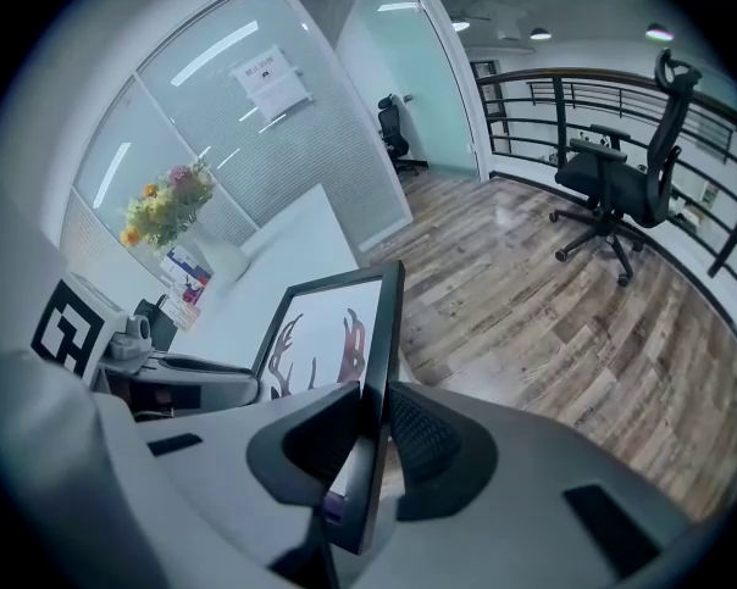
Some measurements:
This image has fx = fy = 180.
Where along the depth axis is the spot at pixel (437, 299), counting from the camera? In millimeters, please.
1115 mm

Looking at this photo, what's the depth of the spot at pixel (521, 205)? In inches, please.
46.8 in

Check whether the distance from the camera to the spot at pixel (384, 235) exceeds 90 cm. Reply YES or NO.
YES

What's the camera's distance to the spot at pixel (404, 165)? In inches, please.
114.6 in

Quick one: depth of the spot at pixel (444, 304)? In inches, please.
42.2 in

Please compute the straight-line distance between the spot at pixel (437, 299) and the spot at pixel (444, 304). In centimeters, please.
6.1 cm

